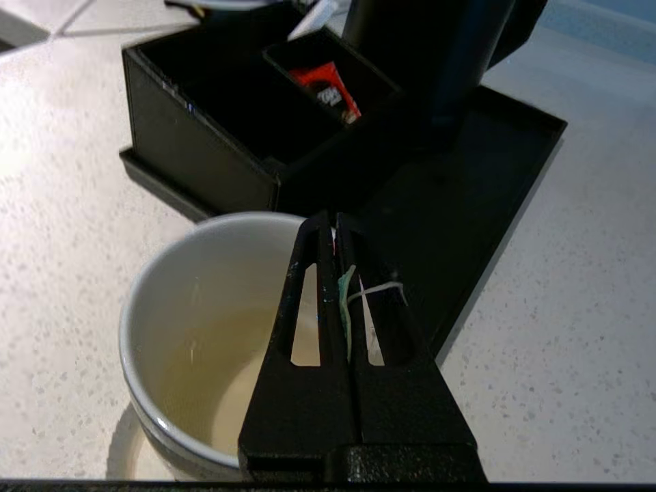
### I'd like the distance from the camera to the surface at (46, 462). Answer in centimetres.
17.6cm

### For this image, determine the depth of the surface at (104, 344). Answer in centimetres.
21.7cm

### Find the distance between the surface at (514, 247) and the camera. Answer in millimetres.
338mm

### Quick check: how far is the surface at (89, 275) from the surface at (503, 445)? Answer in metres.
0.240m

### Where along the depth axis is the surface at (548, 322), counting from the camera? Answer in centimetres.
29.4cm

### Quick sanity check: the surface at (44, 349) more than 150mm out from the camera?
yes

